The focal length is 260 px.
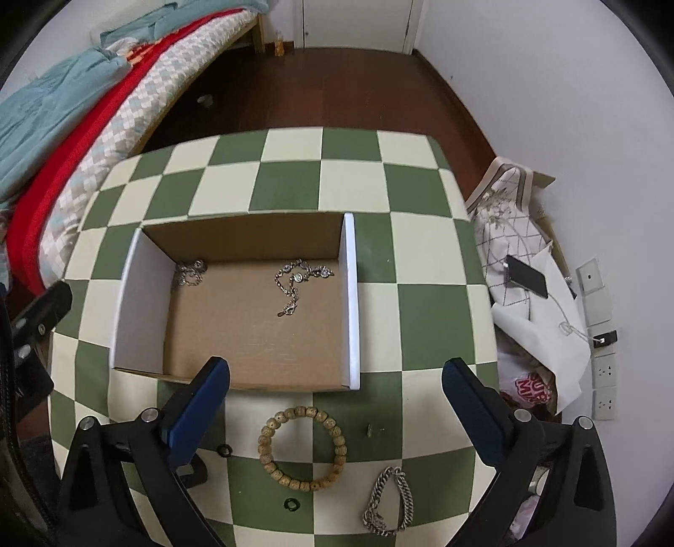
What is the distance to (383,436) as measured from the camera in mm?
189

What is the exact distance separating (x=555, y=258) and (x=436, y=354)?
0.67 metres

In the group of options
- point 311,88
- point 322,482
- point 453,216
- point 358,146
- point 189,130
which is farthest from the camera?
point 311,88

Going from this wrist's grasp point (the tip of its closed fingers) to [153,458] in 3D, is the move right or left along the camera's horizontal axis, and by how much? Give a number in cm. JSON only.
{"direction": "left", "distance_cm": 5.1}

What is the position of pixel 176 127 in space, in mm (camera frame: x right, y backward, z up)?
(-811, -960, 810)

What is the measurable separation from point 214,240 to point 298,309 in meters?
0.10

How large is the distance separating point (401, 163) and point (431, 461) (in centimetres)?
32.9

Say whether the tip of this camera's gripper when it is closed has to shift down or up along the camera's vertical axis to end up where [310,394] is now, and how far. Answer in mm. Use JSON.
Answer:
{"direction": "down", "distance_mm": 52}

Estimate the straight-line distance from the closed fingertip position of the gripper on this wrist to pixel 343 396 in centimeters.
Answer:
9.0

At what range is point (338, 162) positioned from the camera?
0.947ft

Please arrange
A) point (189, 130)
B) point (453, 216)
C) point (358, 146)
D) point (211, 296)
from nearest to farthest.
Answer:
point (211, 296)
point (453, 216)
point (358, 146)
point (189, 130)

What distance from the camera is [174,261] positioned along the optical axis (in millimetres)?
225

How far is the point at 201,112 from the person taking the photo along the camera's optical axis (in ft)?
3.30

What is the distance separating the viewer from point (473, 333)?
8.74 inches

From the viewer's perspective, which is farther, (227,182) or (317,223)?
(227,182)

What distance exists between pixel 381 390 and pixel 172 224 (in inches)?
8.58

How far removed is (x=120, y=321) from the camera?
0.14m

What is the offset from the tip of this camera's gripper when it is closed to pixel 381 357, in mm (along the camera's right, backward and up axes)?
(38, -83, -24)

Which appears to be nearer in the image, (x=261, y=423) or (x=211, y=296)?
(x=261, y=423)

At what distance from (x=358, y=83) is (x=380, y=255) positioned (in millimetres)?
1416

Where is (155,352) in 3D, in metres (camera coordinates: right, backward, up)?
(-0.162, -0.188, -0.060)

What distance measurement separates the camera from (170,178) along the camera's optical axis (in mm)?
278

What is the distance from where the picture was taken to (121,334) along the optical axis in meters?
0.14

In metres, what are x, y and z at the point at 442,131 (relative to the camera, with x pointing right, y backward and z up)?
(0.510, -1.002, 0.736)

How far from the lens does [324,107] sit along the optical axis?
1013 mm

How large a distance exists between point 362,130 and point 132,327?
1.164 feet

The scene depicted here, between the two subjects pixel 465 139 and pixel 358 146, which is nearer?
pixel 358 146
